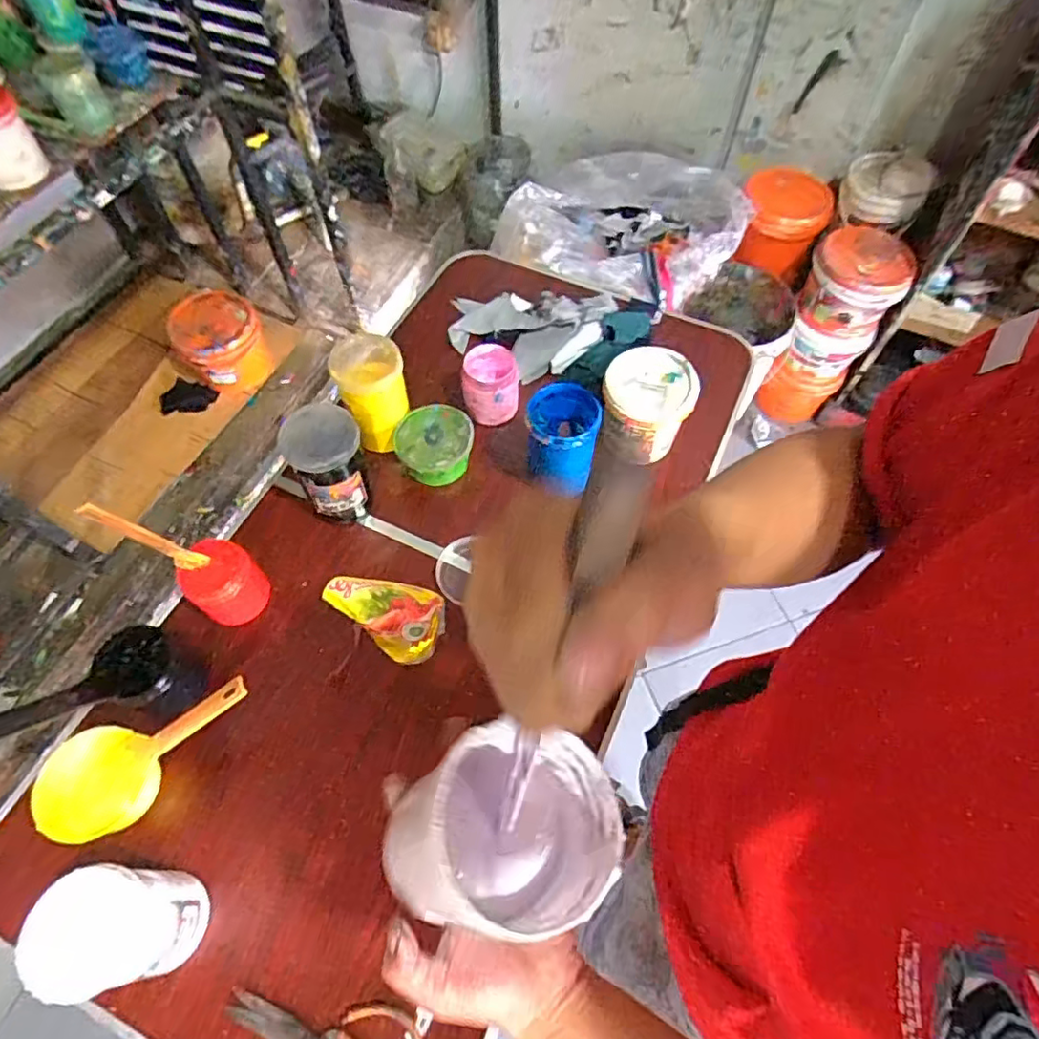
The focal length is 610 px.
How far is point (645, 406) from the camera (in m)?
0.850
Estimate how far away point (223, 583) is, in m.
0.726
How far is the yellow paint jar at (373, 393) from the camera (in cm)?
90.1
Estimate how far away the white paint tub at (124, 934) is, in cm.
57.6
